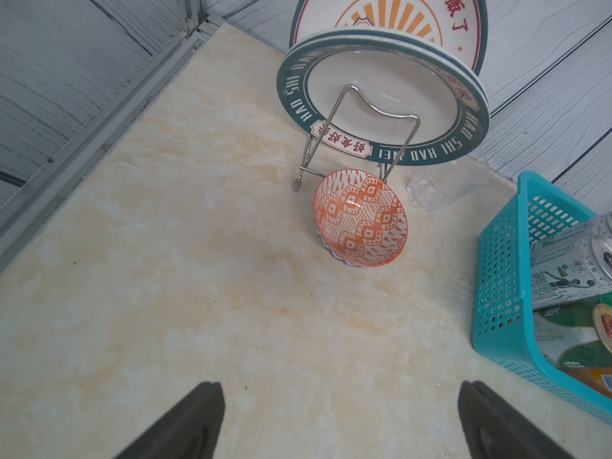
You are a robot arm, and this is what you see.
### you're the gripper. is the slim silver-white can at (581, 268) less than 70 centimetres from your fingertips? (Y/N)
Y

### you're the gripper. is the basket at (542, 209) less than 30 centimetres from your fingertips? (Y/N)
N

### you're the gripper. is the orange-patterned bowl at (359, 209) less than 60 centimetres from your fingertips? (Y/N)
Y

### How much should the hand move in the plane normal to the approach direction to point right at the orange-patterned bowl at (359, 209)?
3.4 centimetres to the right; 2.8 centimetres down

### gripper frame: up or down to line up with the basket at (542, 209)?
down

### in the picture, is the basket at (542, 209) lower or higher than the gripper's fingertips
higher

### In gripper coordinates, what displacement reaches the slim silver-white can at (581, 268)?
27.5 centimetres to the right; 6.4 centimetres down; 18.1 centimetres forward

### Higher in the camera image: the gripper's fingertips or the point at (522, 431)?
the gripper's fingertips

